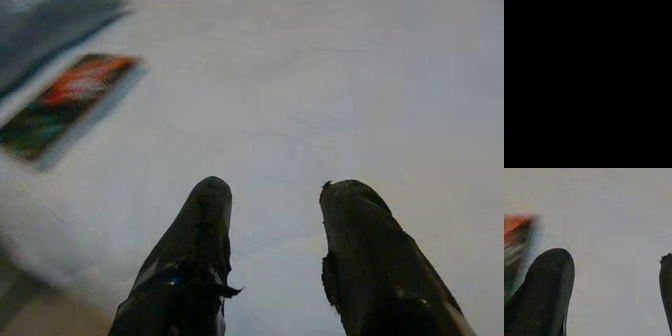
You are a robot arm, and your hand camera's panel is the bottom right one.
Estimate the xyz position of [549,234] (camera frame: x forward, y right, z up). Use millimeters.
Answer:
(450, -62, 28)

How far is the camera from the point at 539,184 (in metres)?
0.556

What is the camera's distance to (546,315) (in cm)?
6.6

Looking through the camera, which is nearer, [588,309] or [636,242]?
[588,309]

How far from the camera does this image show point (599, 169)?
0.583 metres

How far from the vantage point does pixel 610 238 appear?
43.7cm

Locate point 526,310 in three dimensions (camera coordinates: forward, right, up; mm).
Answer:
(68, -15, -14)

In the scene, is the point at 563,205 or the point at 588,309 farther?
the point at 563,205

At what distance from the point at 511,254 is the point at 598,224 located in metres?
0.147

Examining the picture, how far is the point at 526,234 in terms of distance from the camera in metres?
0.427

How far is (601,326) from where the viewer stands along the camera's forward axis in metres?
0.339

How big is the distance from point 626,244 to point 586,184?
7.26 inches

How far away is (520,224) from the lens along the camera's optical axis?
0.439 metres

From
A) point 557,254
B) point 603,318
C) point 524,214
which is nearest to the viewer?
point 557,254

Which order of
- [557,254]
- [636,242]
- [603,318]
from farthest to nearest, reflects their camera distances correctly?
[636,242], [603,318], [557,254]

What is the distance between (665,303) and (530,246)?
0.344m

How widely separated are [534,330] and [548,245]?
374 mm

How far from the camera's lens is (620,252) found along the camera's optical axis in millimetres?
416

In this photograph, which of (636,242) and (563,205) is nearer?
(636,242)

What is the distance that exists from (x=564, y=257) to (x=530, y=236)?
0.343 m

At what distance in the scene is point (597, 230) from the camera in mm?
451

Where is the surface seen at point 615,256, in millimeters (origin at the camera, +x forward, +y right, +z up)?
(411, 41, -7)

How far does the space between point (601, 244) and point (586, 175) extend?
203mm
